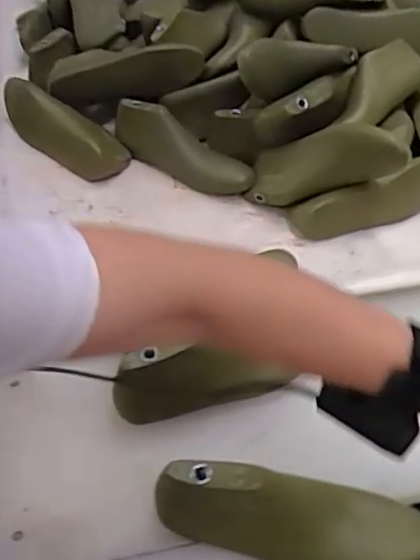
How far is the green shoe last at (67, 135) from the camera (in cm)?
86.5
